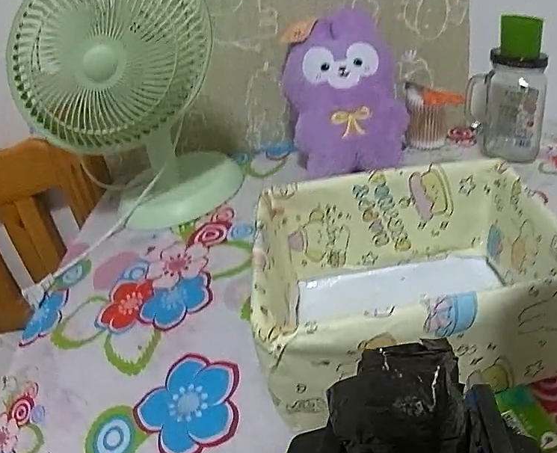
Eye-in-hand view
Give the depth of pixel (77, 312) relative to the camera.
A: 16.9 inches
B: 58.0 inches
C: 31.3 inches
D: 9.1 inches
A
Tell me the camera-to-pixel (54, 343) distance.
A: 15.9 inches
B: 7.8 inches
A
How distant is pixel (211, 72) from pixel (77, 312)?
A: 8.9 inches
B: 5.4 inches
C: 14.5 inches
C
